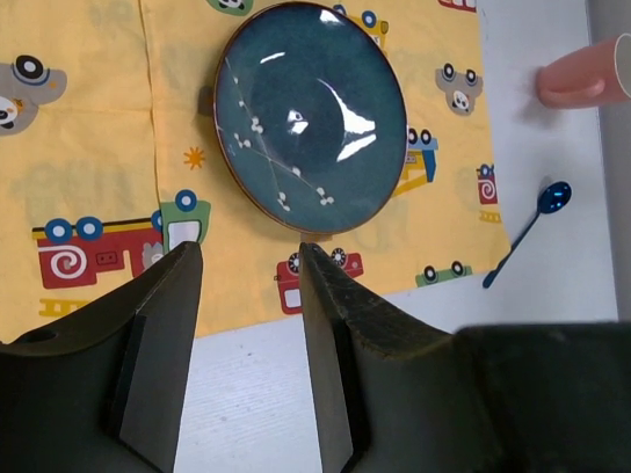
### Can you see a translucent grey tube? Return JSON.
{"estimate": false}

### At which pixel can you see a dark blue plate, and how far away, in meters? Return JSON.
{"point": [309, 130], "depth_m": 0.432}

